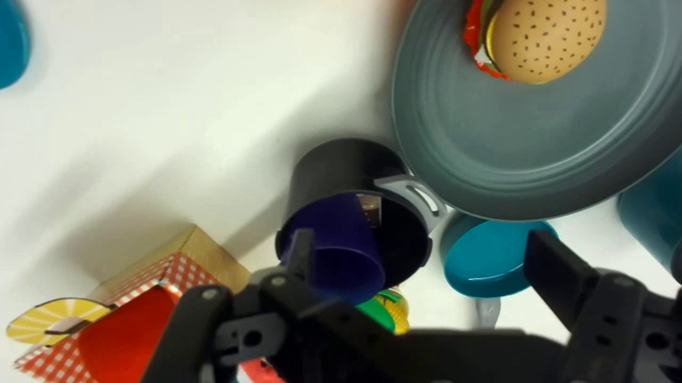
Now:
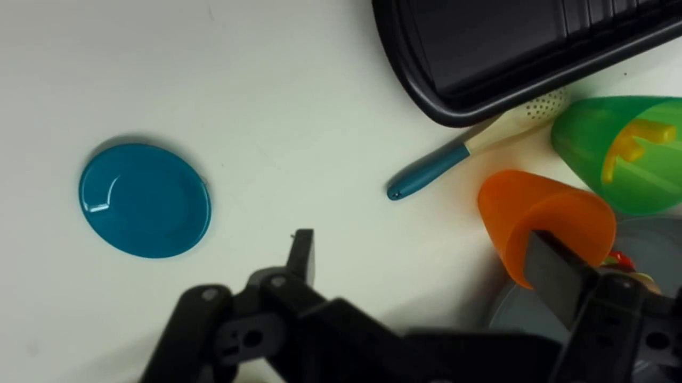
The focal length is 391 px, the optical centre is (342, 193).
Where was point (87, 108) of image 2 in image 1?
out of view
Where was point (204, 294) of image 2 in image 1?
on the gripper
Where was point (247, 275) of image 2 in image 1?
[111, 98]
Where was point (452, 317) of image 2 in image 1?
[367, 111]
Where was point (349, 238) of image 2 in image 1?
[203, 24]
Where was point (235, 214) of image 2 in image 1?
[58, 18]
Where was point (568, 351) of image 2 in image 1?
on the gripper
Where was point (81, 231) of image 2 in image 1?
out of view
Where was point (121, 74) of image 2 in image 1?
out of view
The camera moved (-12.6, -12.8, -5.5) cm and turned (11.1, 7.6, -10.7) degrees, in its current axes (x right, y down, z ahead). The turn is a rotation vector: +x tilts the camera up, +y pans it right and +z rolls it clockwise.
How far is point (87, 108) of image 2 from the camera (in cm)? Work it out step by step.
In image 1: out of view, so can't triangulate
Depth by eye ≈ 28.5 cm
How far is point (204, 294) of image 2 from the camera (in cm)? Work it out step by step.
In image 1: it moves with the camera, so can't triangulate
Depth by eye ≈ 10.6 cm
